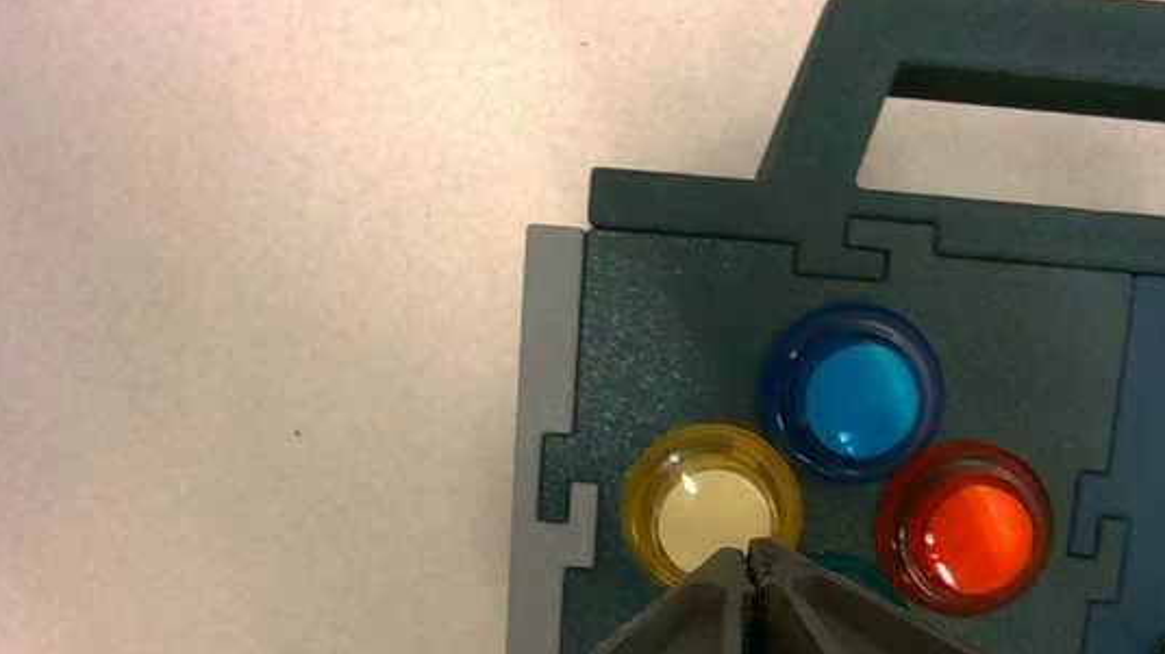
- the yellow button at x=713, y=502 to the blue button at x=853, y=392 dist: 31 millimeters.
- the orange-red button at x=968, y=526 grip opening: 31 millimeters.
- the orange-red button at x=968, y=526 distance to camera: 163 millimeters.
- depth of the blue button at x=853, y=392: 160 millimeters.
